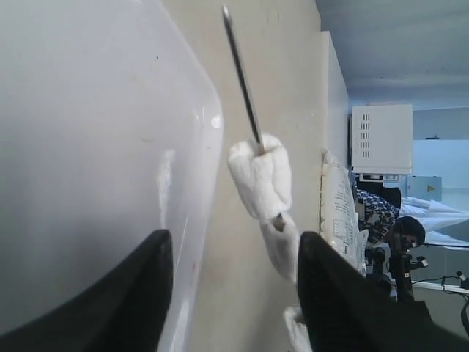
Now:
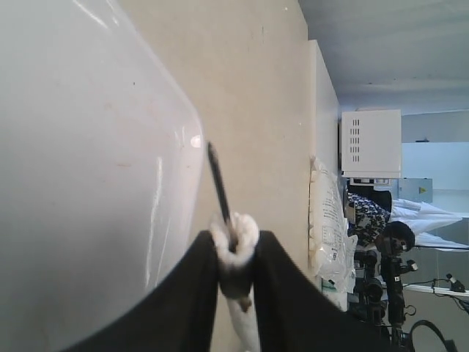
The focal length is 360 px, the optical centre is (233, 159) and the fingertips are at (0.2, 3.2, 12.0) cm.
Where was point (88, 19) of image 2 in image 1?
out of view
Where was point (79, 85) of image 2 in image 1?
[106, 55]
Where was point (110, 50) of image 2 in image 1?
[135, 22]
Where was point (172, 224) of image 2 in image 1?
[193, 208]
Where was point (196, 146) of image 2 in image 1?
[216, 126]
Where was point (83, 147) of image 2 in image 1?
[109, 120]
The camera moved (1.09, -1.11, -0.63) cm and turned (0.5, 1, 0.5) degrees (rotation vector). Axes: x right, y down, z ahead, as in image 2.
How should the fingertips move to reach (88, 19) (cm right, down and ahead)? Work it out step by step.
Match in image 1: out of view, so can't triangulate
Depth ~ 18.1 cm
Right of the camera ~ -7.2 cm
Down from the camera ~ -6.9 cm
Offset = (right, down, depth) - fingertips = (-7.2, -6.9, 18.1) - (0.2, 3.2, 12.0) = (-7.4, -10.1, 6.1) cm
Between the fingers? no
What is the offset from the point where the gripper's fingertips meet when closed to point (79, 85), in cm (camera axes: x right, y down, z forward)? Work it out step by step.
Match in image 1: (106, 55)
Lens distortion: small
With the camera's turn undone = (106, 55) rotated by (-0.5, -1, -0.5) degrees = (98, 59)
Shift in y = 59 - 85 = -26 px
Pixels from centre = 59 - 159 = -100 px
Depth = (focal length * move down - pixels from centre * move ahead) / shift = (360 * (-1.11) - (-100) * (-0.63)) / (-26) = (-399.6 - 63) / (-26) = -462.6 / (-26) = 17.8 cm
Right of the camera = (x - centre x) * depth / focal length = (79 - 233) * 17.8 / 360 = -7.6 cm
Down from the camera = (y - centre y) * depth / focal length = (85 - 159) * 17.8 / 360 = -3.7 cm
Offset = (right, down, depth) - fingertips = (-7.6, -3.7, 17.8) - (0.2, 3.2, 12.0) = (-7.8, -6.9, 5.8) cm
Between the fingers? no
